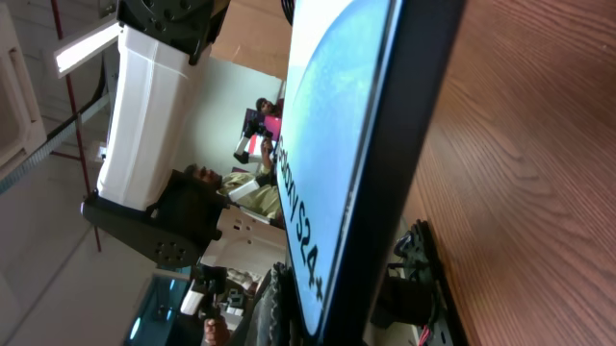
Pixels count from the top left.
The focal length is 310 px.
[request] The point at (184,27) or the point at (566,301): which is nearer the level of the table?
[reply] the point at (566,301)
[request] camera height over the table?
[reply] 13.1 inches
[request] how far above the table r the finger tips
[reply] 12.1 inches
